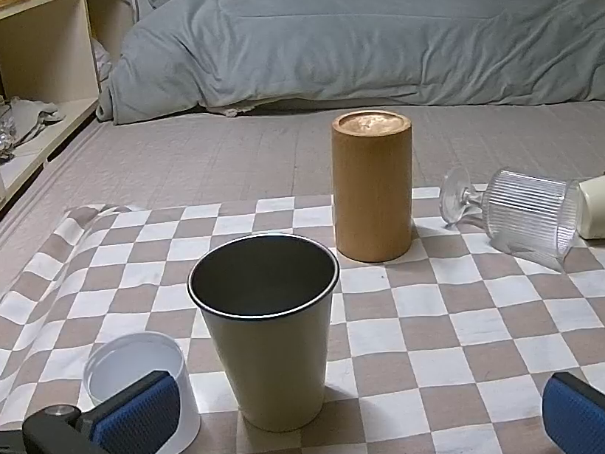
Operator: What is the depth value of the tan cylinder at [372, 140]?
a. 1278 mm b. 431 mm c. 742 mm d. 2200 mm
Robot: b. 431 mm
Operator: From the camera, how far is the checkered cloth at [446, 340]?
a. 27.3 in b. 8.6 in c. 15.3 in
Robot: c. 15.3 in
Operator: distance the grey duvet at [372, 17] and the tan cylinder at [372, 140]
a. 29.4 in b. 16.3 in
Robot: a. 29.4 in
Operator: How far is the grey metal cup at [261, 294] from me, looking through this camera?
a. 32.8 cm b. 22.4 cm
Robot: a. 32.8 cm
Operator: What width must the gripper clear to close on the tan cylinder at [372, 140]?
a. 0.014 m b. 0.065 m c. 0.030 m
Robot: b. 0.065 m
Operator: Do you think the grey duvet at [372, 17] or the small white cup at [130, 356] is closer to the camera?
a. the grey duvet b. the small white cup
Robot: b. the small white cup
